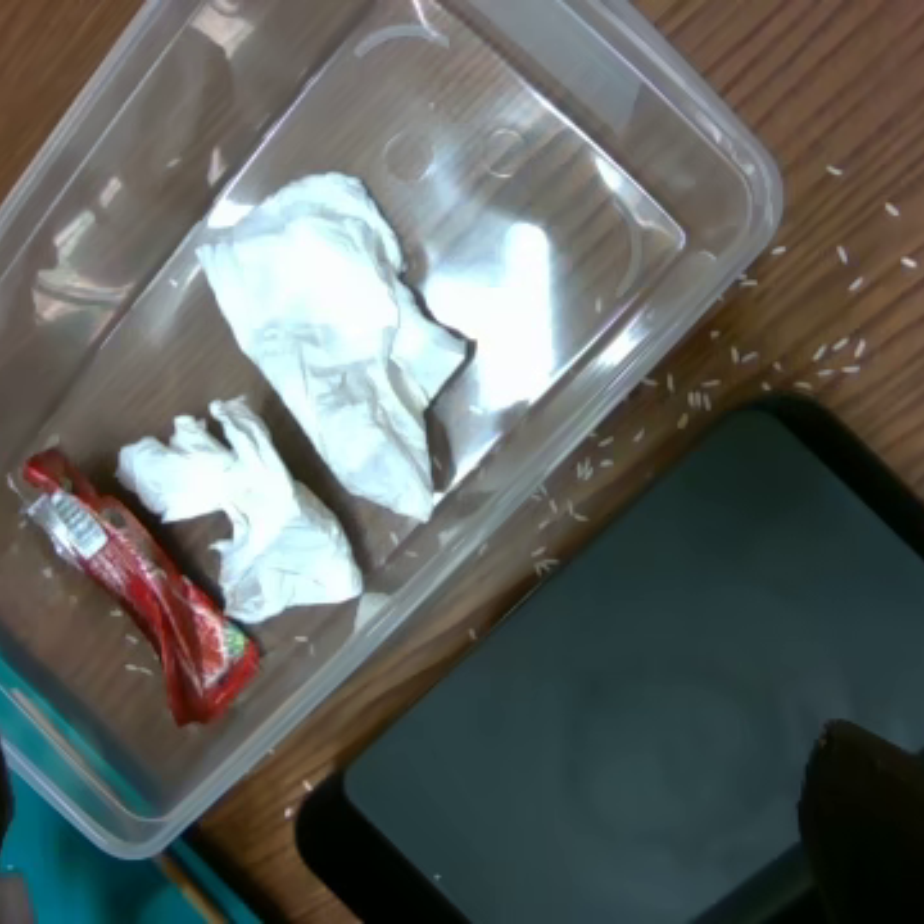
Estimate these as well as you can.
Does the claw lie to the left of the napkins at (332,334) here? Reply YES or NO. NO
State whether the black tray at (714,694) appears to the left or right of the gripper in the photo. right
Can you tell me if the napkins at (332,334) is right or left of the red wrapper at (142,578) in this shot? right
With the napkins at (332,334) as the fixed target, is the red wrapper at (142,578) moved down or up in the image? up
